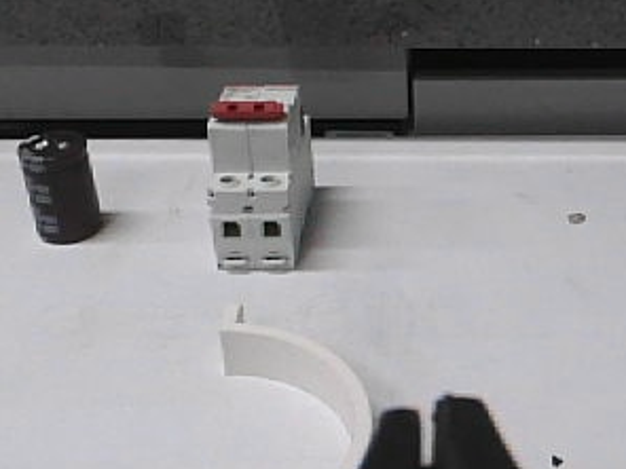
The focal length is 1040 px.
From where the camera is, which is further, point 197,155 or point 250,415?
point 197,155

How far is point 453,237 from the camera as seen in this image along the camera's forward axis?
0.489 m

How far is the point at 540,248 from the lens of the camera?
0.474 metres

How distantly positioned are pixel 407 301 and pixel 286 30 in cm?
17.5

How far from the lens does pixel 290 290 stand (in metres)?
0.463

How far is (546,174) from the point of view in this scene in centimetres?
53.4

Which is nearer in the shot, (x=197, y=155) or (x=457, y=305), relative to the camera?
(x=457, y=305)

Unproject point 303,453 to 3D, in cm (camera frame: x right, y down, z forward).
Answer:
(-0.3, 7.7, 37.5)

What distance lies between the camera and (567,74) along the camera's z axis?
0.560 m

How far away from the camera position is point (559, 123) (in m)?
0.573

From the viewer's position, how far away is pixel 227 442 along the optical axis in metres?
0.383

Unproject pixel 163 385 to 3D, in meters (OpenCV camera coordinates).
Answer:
(-0.057, 0.058, 0.415)

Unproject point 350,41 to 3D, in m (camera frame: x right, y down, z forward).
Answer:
(0.019, -0.101, 0.542)

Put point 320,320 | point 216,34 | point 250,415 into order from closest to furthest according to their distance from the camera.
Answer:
point 250,415, point 320,320, point 216,34

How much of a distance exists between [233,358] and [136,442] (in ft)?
0.164

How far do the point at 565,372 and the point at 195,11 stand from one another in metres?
0.274

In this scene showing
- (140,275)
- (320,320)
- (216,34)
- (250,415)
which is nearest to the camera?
(250,415)

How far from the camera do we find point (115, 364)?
1.404 ft

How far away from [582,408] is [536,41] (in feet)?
0.726

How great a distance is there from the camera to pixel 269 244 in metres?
0.466

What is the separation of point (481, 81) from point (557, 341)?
19.8 centimetres

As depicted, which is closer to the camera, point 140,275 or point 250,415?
point 250,415

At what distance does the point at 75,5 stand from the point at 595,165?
28.3cm
